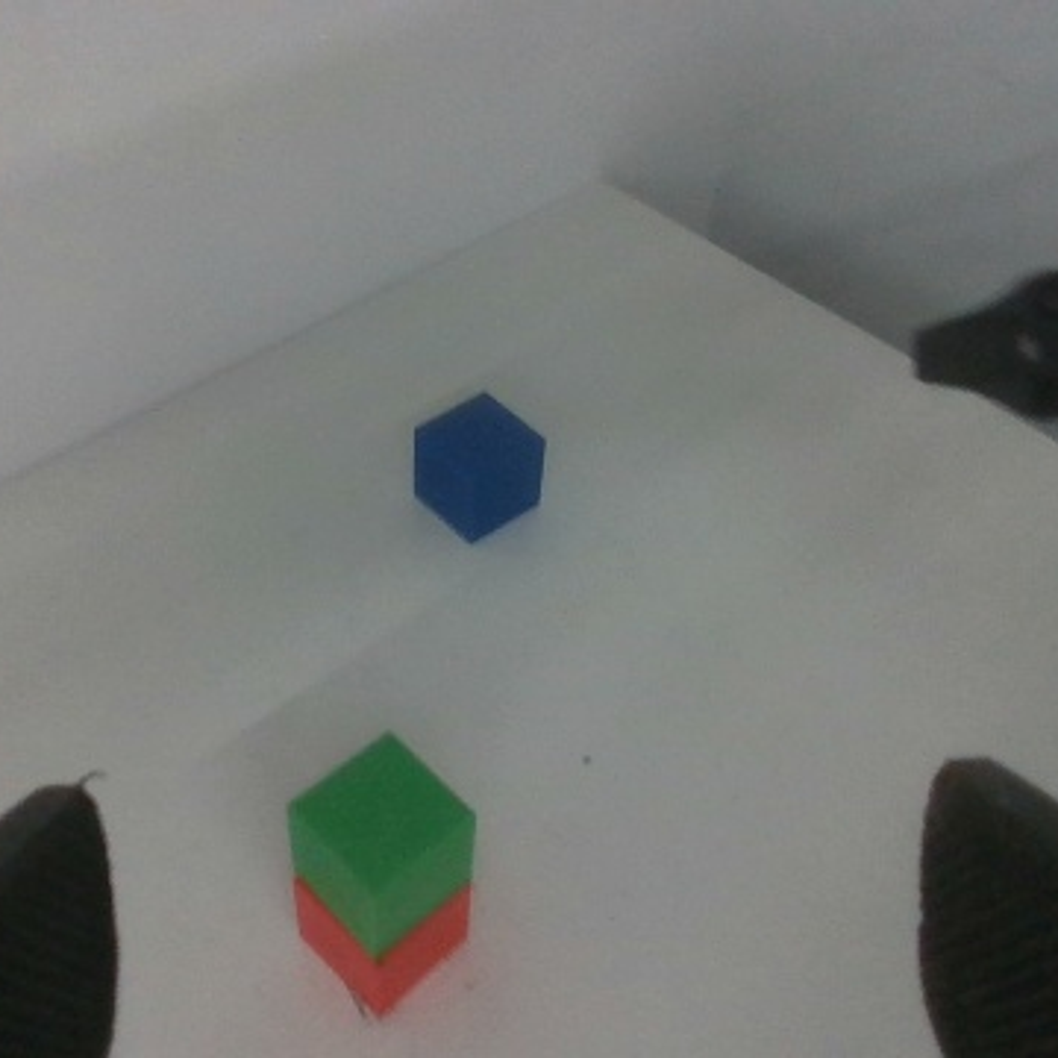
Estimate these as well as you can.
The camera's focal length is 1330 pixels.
<question>Toward the blue cube located at [477, 442]: does the green cube located at [377, 821] go closer to the camera or farther from the camera?</question>
<answer>farther</answer>
<question>To get the green cube located at [377, 821] onto the blue cube located at [477, 442], is the required image direction down or up?</question>
<answer>up</answer>
<question>Given a maximum jaw aperture of 3 centimeters, is the blue cube located at [477, 442] narrow enough to be grasped between the jaws? Reply YES or NO.</question>
<answer>NO</answer>
